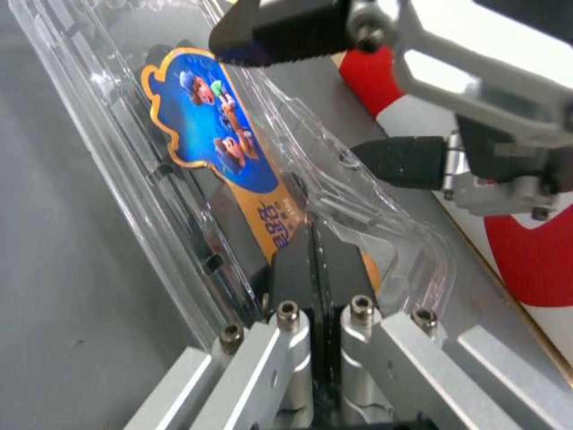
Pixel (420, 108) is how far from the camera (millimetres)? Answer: Approx. 268 mm.
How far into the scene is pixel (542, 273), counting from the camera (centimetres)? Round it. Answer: Approx. 21 cm.
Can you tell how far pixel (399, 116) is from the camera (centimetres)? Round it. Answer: Approx. 29 cm.
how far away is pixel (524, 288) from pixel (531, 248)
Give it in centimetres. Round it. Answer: Approx. 3 cm.
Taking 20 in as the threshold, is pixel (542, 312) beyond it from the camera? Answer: Nope.
